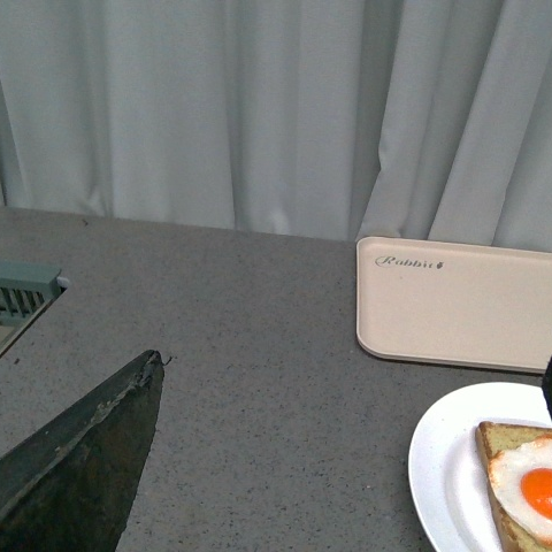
Distance from the fingertips to the plate seen at x=445, y=459: 328 mm.
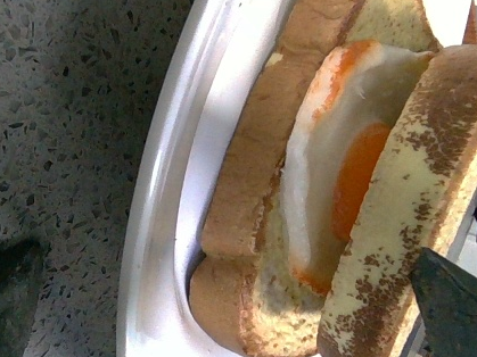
Distance from the fingertips to the fried egg seen at x=351, y=158: 48 mm.
